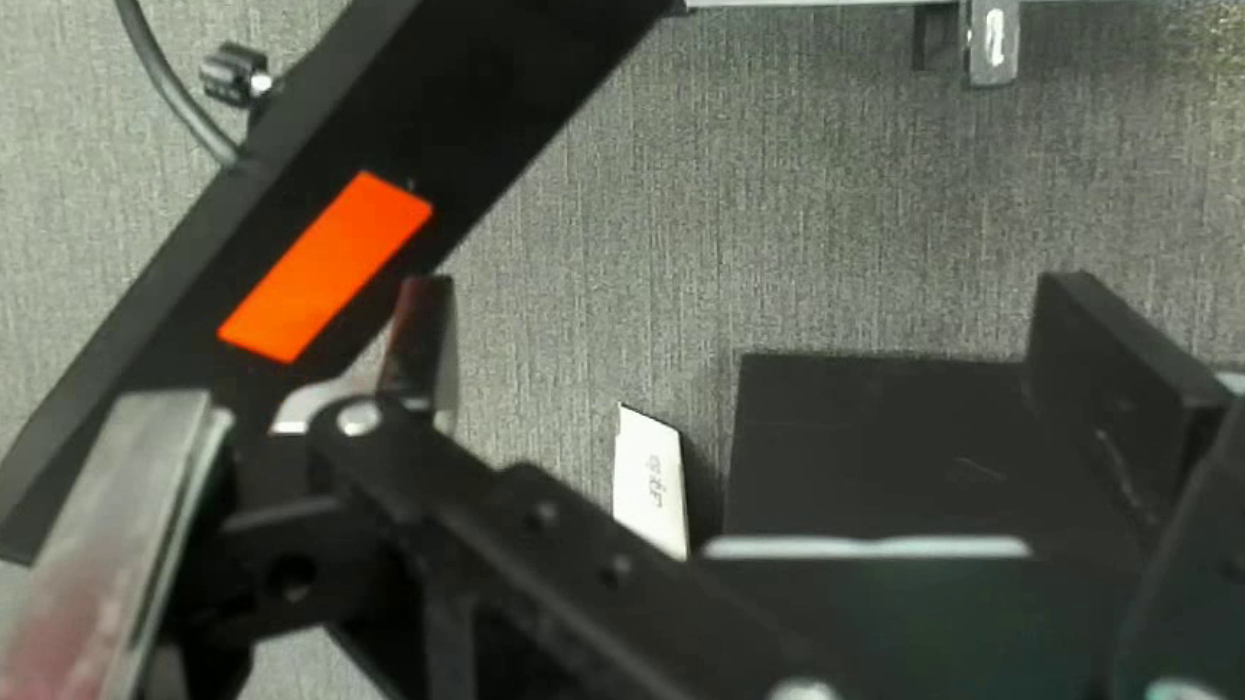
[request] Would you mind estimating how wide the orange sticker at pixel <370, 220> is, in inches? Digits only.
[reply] 0.5
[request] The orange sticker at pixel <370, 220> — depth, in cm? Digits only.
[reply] 17.0
